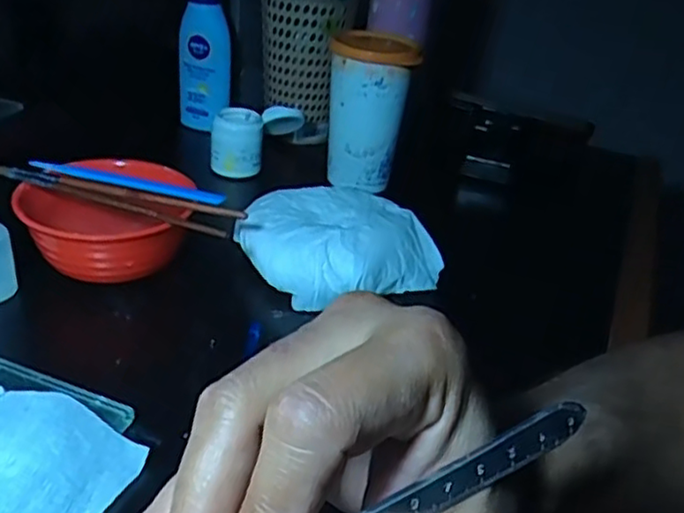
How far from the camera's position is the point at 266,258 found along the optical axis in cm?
44.1

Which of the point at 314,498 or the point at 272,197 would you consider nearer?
the point at 314,498

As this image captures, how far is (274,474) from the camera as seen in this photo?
152mm

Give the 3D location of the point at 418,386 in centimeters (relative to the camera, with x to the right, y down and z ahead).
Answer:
(1.9, 3.2, 16.8)

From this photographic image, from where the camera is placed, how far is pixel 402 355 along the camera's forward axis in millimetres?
168

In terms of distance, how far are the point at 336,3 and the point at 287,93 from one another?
0.096 meters

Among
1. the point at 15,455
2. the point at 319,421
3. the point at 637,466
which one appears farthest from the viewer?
the point at 15,455

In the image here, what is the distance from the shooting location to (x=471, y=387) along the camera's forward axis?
182 mm

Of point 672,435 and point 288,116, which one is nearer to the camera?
point 672,435

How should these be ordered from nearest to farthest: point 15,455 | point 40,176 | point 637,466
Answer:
point 637,466
point 15,455
point 40,176

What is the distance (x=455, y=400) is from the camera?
0.574ft

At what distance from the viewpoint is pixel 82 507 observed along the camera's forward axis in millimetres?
289

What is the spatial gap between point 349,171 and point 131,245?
0.230 m

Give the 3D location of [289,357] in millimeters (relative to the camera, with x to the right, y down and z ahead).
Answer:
(-14, 27, 180)

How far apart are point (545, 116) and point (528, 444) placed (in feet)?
1.770

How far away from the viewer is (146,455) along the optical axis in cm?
31.1

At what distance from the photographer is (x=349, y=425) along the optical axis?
0.499ft

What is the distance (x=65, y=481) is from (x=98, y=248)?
0.156 m

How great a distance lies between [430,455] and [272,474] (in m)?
0.045

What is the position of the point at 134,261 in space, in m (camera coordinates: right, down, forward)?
(-0.126, 0.003, 0.410)

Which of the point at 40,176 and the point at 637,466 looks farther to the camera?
the point at 40,176

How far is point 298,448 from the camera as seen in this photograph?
0.150 meters

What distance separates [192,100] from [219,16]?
8.7 cm
